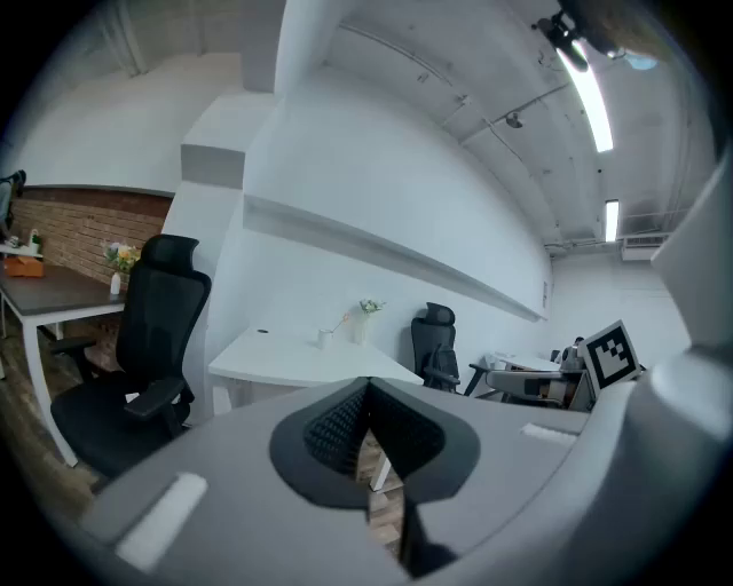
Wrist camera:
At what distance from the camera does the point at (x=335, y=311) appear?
1133 mm
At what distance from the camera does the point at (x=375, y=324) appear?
1251 mm
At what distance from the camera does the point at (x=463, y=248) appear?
1414 mm
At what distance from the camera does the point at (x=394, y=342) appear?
1323 mm
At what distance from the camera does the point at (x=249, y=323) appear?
916 mm
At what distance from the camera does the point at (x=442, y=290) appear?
1524 mm
